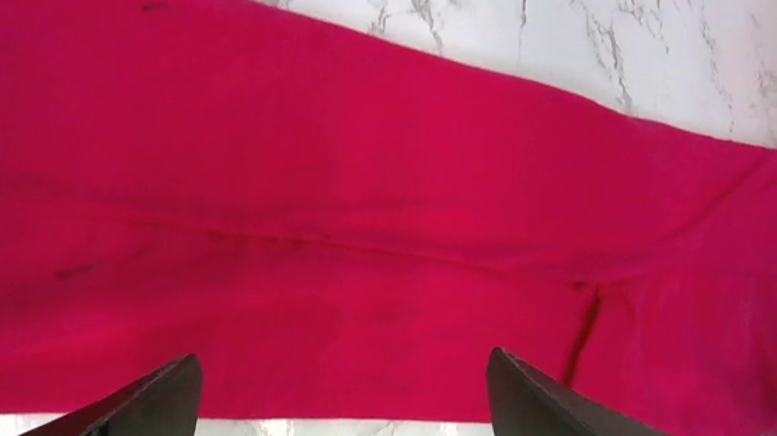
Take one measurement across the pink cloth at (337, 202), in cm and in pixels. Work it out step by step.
Physical size ≈ 20.7 cm
Endpoints: (327, 417), (346, 30)
Apparent size = √((346 − 327)² + (417 − 30)²) = 387 px
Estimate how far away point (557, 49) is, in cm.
35.1
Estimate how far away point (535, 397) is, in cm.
11.1
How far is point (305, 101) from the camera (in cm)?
28.5
